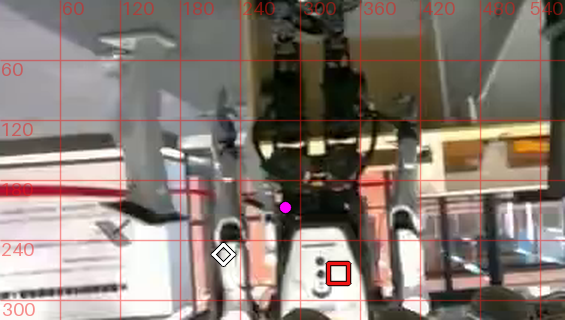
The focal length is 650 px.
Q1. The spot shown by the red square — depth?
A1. 1.97 metres

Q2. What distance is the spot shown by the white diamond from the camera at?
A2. 2.05 metres

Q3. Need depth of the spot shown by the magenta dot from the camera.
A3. 2.09 metres

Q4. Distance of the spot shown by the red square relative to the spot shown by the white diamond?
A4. 0.36 metres

